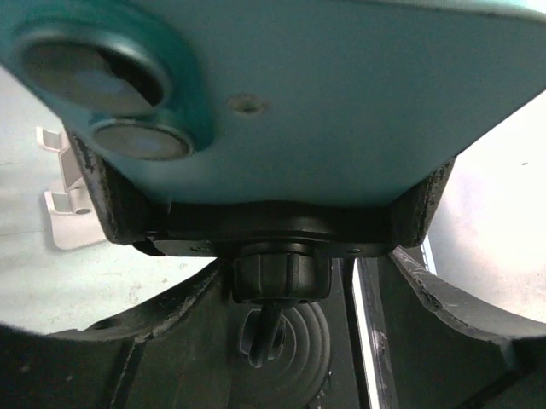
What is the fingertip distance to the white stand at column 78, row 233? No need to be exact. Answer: 246 millimeters
